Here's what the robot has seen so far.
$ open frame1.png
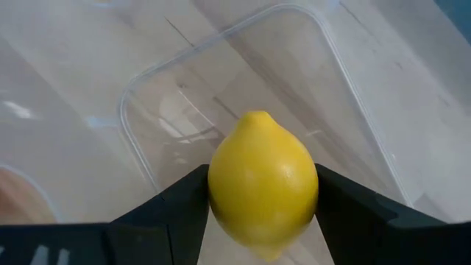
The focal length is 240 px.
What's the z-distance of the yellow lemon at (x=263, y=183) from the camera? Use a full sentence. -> Relative to the camera, the yellow lemon at (x=263, y=183) sits at a depth of 7.9 cm.
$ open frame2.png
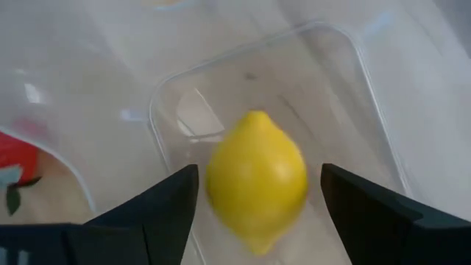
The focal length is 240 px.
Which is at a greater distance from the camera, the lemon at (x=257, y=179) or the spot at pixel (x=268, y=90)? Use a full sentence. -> Given the lemon at (x=257, y=179) and the spot at pixel (x=268, y=90), the farther one from the lens is the spot at pixel (x=268, y=90).
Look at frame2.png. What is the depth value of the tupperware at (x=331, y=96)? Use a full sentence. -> The depth of the tupperware at (x=331, y=96) is 13.0 cm.
